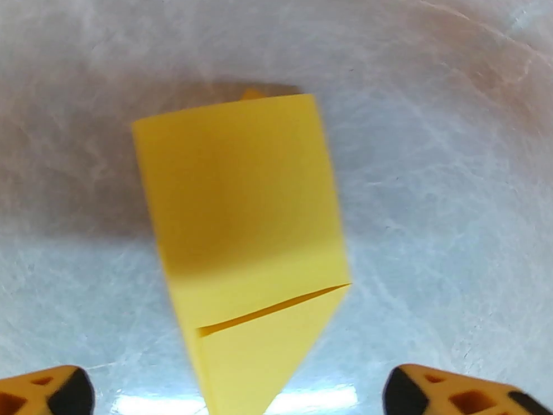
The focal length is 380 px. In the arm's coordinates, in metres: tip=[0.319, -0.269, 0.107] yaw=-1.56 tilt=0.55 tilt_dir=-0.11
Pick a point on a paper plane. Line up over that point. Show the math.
Paper plane: at (239, 234)
Spot straight below the gripper: (194, 308)
Gap right in the image ≈ 0.021 m
Gap up in the image ≈ 0.036 m
Image right, in the arm's axes = (cos(yaw), sin(yaw)) = (cos(-1.56), sin(-1.56)) = (0.011, -1.000)
Image up, in the arm's axes = (-sin(yaw), cos(yaw)) = (1.000, 0.011)
Move = gap right × image right + gap up × image up = 0.021 × (0.011, -1.000) + 0.036 × (1.000, 0.011) = (0.036, -0.021) m
Goal = tip + move = (0.319, -0.269) + (0.036, -0.021) = (0.355, -0.290) m
Length of the move = √(0.036² + (-0.021)²) = 0.042 m
Lined up already (within 0.02 m)? 0.042 ≥ 0.02, so no
